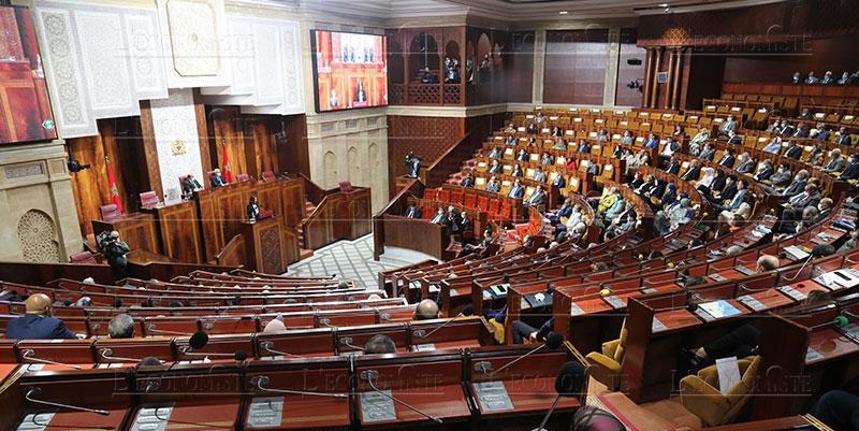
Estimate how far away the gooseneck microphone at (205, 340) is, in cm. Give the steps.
Opposite edges: (180, 348), (247, 352)
Actual size across the view ≈ 38.9 cm
Size in pixels = sqrt((247 - 180)^2 + (352 - 348)^2) = 67 px
Focal length ≈ 520 px
Distance = focal length * actual size / size in pixels = 520 * 38.9 / 67 = 301.9 cm
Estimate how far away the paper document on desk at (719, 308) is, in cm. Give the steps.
Opposite edges: (698, 305), (741, 312)
Actual size across the view ≈ 32.4 cm
Size in pixels = sqrt((741 - 698)^2 + (312 - 305)^2) = 44 px
Distance = focal length * actual size / size in pixels = 520 * 32.4 / 44 = 382.9 cm
